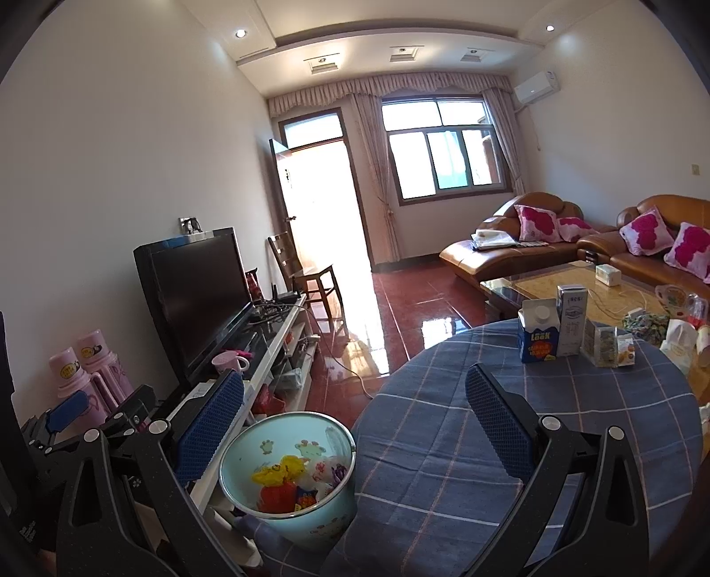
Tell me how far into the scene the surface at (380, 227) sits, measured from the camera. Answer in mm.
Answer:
3678 mm
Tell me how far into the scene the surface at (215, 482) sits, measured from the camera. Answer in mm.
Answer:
468 mm
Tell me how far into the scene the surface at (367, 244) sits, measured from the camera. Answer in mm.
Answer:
3745 mm
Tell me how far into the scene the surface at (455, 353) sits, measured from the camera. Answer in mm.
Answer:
505 mm
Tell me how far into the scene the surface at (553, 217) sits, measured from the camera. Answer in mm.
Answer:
2196 mm
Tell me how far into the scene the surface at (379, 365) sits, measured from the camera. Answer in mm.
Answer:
1668 mm
